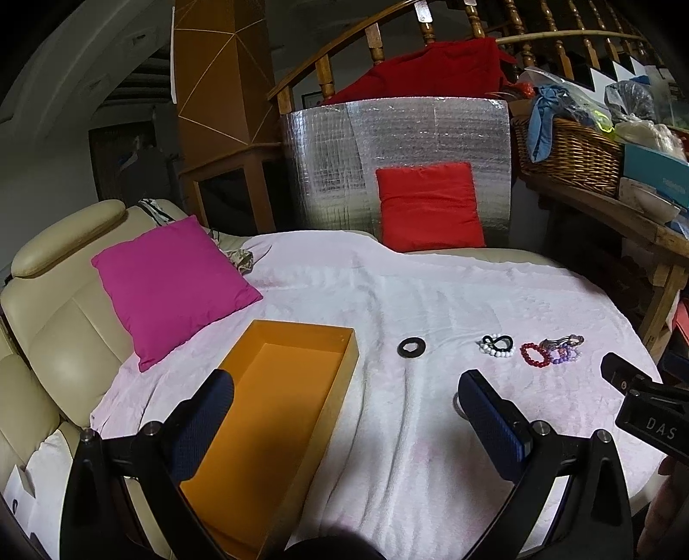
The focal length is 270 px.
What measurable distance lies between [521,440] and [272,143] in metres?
1.275

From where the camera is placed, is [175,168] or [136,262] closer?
[136,262]

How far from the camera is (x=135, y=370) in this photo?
48.3 centimetres

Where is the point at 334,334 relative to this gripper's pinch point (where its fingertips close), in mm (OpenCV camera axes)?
(-14, 28, 299)

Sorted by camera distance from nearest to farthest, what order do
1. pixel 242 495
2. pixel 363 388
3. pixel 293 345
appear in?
pixel 242 495 → pixel 363 388 → pixel 293 345

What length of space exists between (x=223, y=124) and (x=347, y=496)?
1.238 m

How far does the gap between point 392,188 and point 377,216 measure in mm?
185

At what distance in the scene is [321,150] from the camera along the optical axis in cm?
105.1

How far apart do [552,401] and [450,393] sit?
170 millimetres

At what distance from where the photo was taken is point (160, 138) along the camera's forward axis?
3371mm

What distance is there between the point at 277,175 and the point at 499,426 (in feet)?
4.033

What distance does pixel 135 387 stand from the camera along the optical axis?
0.439m

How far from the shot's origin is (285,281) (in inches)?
30.57

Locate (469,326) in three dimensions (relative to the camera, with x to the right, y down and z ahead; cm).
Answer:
(24.2, 5.9, 46.6)

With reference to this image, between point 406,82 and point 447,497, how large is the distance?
1264 millimetres

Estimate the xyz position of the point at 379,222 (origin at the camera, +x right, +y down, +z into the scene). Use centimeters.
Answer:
(16.4, -33.8, 118.8)

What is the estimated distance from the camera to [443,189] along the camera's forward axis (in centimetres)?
93.4

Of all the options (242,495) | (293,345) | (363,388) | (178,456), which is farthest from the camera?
(293,345)

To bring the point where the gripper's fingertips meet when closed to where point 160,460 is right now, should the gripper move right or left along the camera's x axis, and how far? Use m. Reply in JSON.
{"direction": "left", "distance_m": 0.050}

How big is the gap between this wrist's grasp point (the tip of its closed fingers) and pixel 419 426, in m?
0.252

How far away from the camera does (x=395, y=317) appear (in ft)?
1.743

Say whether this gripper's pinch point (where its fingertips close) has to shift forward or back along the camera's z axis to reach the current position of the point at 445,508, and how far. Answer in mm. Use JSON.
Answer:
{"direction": "forward", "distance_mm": 80}

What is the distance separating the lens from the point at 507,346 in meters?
0.398

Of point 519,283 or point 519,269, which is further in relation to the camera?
point 519,269

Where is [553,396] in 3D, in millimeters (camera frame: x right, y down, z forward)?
(319, 154, 286)

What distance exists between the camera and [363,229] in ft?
4.015
